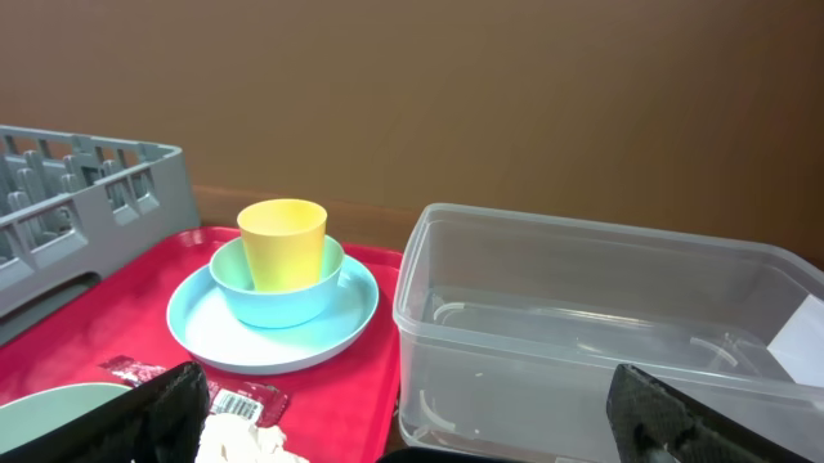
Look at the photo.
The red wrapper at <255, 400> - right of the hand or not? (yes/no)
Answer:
no
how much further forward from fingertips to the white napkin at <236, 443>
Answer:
8.8cm
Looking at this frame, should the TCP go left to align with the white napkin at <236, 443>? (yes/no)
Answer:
yes
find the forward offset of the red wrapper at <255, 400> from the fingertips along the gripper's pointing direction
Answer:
14.5cm
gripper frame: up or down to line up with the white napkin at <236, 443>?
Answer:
down
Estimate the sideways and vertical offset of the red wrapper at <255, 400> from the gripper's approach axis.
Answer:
10.9cm left and 16.0cm down
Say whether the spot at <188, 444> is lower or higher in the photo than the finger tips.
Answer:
lower
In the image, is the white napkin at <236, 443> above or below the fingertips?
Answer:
below
